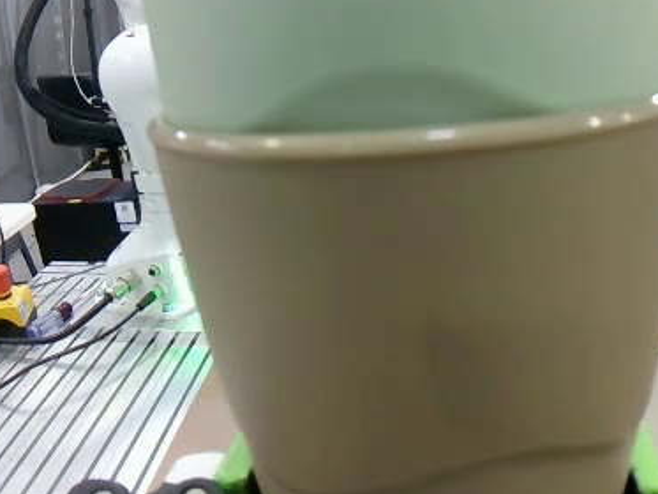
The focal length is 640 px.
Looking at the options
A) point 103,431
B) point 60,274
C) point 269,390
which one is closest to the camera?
point 269,390

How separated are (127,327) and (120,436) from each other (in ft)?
0.771

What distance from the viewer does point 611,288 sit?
6.5 centimetres

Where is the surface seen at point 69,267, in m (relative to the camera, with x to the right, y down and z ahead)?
(-0.468, 0.042, 1.078)

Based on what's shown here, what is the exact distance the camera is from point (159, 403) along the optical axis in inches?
28.03

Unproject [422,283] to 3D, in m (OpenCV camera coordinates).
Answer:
(0.009, 0.004, 0.062)

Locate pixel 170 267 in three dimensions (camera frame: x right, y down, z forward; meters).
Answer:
(-0.218, 0.029, 0.848)

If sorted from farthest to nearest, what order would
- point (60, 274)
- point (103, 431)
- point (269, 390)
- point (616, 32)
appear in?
1. point (60, 274)
2. point (103, 431)
3. point (269, 390)
4. point (616, 32)

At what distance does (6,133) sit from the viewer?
12.502 ft

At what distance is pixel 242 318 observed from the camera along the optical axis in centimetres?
7.2

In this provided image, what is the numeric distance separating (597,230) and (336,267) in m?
0.027

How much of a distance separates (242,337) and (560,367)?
37mm

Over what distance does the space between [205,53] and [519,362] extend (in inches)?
1.85

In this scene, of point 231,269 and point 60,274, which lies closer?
point 231,269

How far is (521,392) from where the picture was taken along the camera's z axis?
68 mm

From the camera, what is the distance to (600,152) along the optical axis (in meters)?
0.057

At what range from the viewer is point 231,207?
0.214 feet

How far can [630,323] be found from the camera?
7.0 centimetres

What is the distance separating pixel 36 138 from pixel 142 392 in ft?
13.211

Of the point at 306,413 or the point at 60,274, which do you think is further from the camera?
the point at 60,274

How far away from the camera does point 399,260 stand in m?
0.061

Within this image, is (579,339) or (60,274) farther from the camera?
(60,274)
